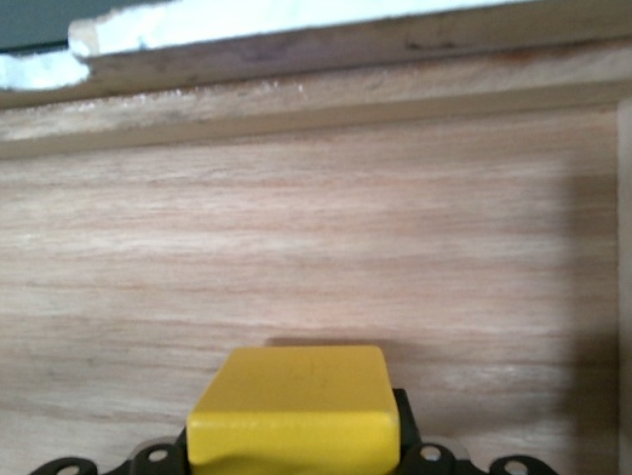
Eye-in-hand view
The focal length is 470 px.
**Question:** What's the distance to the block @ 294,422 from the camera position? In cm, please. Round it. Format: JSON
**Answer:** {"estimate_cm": 11}

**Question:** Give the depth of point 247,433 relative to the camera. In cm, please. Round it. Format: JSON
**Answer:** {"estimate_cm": 11}

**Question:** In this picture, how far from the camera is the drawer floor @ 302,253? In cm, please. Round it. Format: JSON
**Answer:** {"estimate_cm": 16}

